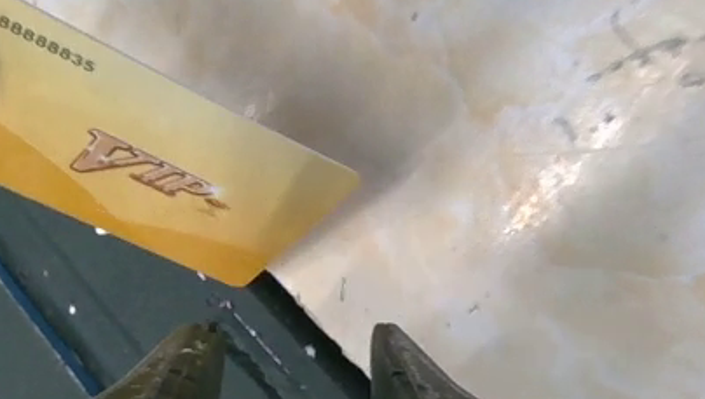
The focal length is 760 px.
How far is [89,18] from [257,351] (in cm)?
10.4

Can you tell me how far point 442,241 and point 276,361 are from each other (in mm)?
54

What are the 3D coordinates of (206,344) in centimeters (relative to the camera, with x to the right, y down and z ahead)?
(-2.5, 2.5, 12.7)

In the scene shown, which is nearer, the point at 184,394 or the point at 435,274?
the point at 184,394

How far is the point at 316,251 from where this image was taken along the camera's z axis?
18.2 centimetres

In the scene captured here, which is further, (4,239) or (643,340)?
(4,239)

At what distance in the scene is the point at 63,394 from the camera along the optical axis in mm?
215

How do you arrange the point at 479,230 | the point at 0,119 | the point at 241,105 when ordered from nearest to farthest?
the point at 0,119 < the point at 479,230 < the point at 241,105

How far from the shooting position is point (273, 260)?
169 mm

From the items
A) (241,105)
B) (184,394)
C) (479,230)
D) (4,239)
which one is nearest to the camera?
(184,394)

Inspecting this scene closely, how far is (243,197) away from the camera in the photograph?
15.6 centimetres

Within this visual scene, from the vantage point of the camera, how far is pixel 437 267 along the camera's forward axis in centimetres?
16.8

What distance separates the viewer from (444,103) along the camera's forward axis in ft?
0.542

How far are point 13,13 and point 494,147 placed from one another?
97 millimetres

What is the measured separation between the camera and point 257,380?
19.0 cm

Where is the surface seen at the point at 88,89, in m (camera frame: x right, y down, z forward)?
(-0.050, -0.021, 0.139)

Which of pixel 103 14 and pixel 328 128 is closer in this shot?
pixel 328 128

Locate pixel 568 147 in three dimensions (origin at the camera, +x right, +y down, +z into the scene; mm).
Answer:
(43, -10, 154)

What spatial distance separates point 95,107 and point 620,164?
4.00 inches

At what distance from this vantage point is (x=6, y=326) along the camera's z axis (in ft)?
0.735

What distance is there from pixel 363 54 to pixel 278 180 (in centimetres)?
3.9

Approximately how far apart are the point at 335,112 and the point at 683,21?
7.4cm

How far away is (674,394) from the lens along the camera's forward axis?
0.485 feet
